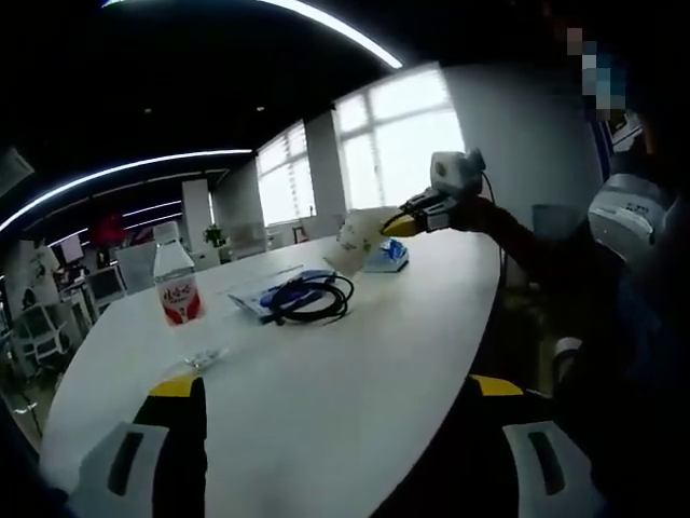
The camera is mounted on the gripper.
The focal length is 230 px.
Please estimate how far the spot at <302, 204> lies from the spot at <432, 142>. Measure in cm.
~246.5 centimeters
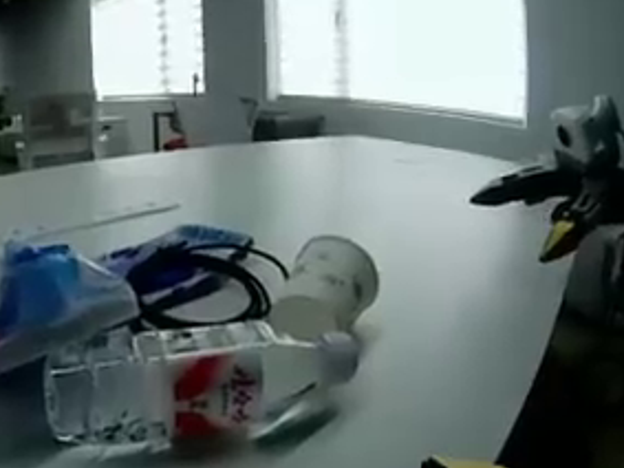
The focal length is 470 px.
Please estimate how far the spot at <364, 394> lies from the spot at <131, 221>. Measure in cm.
~45.9 centimeters
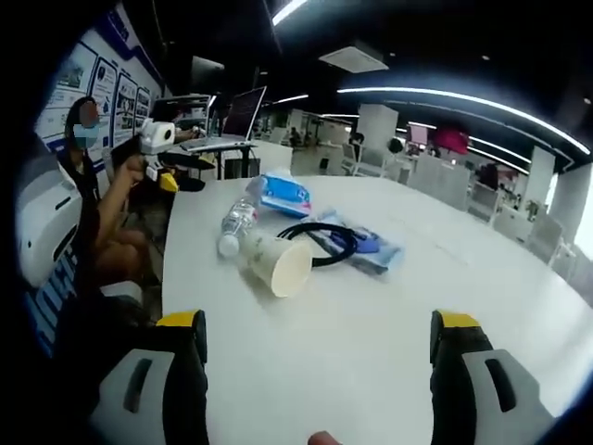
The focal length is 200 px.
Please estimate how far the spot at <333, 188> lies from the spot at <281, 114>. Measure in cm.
~546.5 centimeters
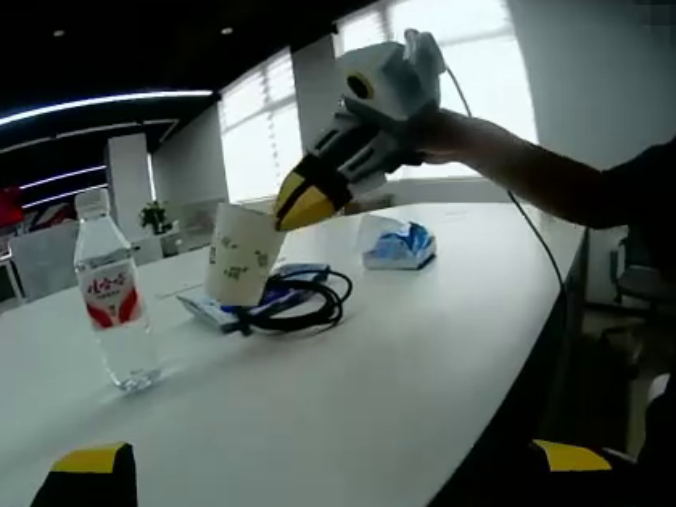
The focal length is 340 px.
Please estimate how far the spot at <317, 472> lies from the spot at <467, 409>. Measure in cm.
~10.0 centimeters
